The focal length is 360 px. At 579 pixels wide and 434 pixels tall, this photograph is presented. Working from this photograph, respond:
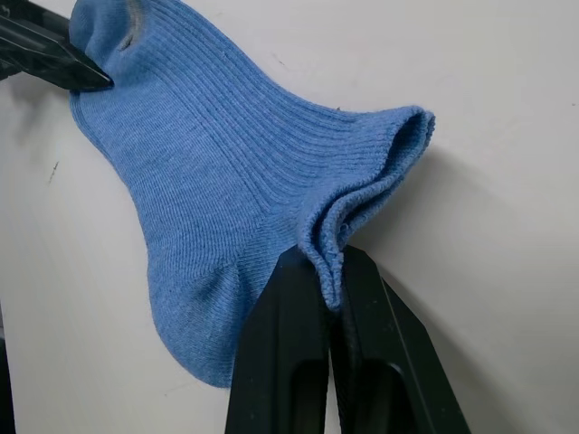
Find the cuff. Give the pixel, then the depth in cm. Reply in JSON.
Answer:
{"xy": [336, 262], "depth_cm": 7.3}

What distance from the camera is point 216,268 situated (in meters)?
0.108

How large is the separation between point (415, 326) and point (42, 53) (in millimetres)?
223

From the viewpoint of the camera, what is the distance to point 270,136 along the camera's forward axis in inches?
4.94

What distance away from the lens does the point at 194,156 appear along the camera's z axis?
0.139m

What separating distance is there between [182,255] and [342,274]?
0.062 meters

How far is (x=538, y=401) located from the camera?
83 mm

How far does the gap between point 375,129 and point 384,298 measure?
0.140 feet

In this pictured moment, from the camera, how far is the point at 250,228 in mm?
114

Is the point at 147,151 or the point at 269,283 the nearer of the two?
the point at 269,283

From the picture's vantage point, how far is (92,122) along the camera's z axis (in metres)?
0.181

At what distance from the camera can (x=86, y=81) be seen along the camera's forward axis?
192 millimetres

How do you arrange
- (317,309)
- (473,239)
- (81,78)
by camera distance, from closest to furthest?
(317,309) < (473,239) < (81,78)

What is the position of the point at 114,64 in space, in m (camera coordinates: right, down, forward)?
(-0.094, -0.081, 0.186)

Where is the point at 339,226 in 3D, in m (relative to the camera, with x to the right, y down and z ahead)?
(0.011, 0.002, 0.082)

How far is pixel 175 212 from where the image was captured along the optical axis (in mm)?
128

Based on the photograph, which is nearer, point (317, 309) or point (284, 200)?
point (317, 309)

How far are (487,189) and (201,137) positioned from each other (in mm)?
104
